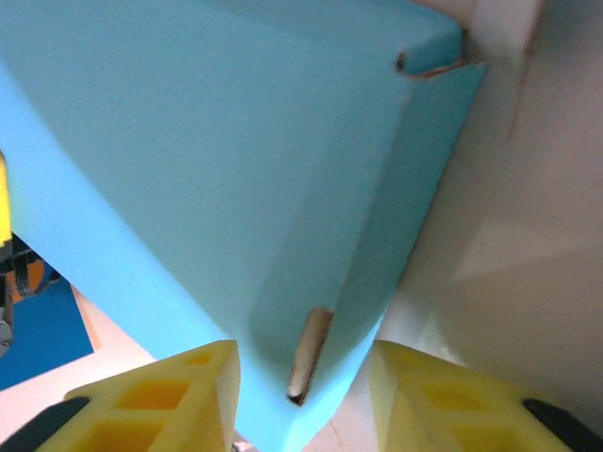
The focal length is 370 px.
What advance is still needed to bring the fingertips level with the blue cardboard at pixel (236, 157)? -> Still 0.6 cm.
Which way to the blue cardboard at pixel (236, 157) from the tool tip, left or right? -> The blue cardboard at pixel (236, 157)? left.
